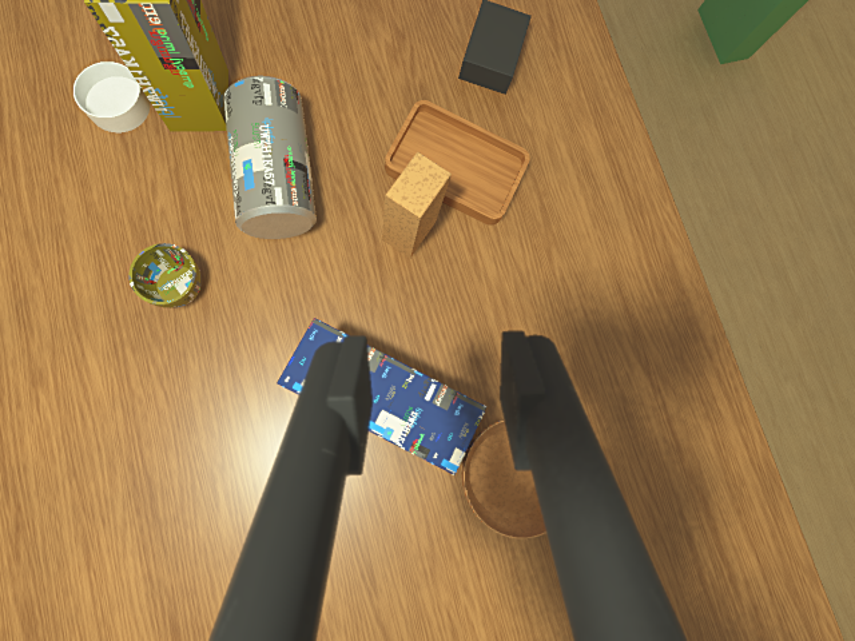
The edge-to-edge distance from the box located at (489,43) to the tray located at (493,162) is 47 mm.
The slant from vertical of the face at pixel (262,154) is 87 degrees.
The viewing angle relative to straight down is 13 degrees.
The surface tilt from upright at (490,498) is 90 degrees.
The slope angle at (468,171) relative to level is 0 degrees.
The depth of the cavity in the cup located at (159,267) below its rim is 35 mm.
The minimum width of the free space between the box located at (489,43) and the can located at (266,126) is 156 mm.
